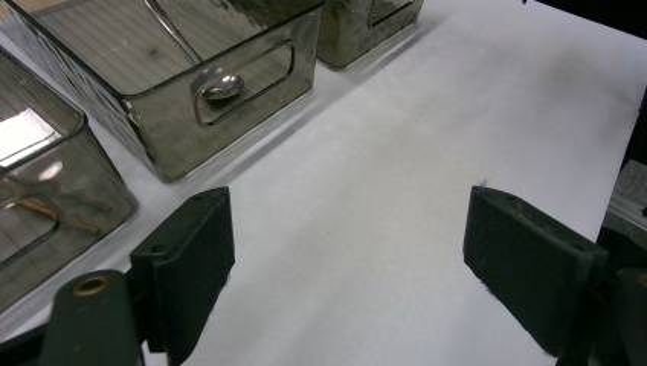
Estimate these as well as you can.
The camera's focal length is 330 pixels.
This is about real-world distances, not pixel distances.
A straight line from point (365, 144) to point (301, 336) would be one hundred forty-eight millimetres long.
Weighing point (90, 81) against point (365, 144) for camera distance, the nearer is point (90, 81).
Along the camera's viewing axis, point (89, 26) is three hundred eight millimetres out.
The camera is separated from point (301, 336) by one hundred seventy-seven millimetres.
Point (284, 121) sits two hundred sixty-six millimetres from the camera.
The depth of point (203, 336) is one hundred seventy-two millimetres.
The depth of point (160, 51) is two hundred ninety-eight millimetres.
